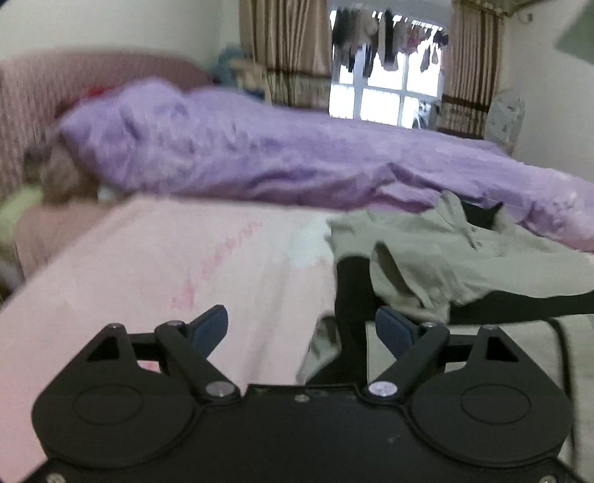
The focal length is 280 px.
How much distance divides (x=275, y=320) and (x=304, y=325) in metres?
0.030

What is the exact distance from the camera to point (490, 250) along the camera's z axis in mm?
380

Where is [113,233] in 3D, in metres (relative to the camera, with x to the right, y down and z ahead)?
(-0.318, -0.017, 0.393)

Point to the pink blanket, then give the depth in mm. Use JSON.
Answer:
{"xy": [222, 268], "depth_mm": 341}

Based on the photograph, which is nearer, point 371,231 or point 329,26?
point 371,231

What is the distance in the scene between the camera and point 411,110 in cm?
311.7

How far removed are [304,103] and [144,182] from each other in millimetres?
1923

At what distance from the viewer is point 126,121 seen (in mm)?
569

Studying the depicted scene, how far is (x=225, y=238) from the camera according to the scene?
0.402 m

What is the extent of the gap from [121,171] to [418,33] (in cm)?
318.2

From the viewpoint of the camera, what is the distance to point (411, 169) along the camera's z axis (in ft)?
1.695

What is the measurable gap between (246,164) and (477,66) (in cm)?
261.2

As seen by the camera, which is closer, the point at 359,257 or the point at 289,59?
the point at 359,257

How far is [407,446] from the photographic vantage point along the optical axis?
0.040 m

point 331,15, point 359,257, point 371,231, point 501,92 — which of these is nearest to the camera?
point 359,257

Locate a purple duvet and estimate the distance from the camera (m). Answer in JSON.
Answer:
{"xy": [297, 159], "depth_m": 0.547}

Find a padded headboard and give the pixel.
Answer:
[37,111]

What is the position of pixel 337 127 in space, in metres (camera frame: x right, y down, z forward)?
(0.101, -0.331, 0.752)

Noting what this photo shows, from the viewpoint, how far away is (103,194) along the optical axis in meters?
0.512

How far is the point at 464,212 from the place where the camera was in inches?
16.90
